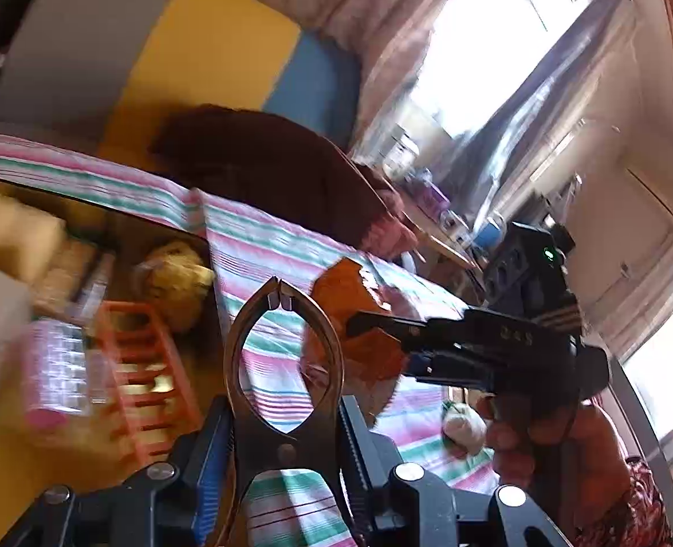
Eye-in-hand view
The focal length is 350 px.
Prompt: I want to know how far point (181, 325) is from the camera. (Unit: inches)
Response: 9.6

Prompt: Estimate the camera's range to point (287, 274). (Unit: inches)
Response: 18.1

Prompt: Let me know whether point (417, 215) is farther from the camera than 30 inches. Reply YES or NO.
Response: YES

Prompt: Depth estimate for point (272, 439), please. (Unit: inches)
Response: 3.8

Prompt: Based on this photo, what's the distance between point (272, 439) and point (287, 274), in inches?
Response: 14.6

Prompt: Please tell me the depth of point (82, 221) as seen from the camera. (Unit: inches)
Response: 9.4

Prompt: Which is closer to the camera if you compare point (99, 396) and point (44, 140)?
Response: point (99, 396)

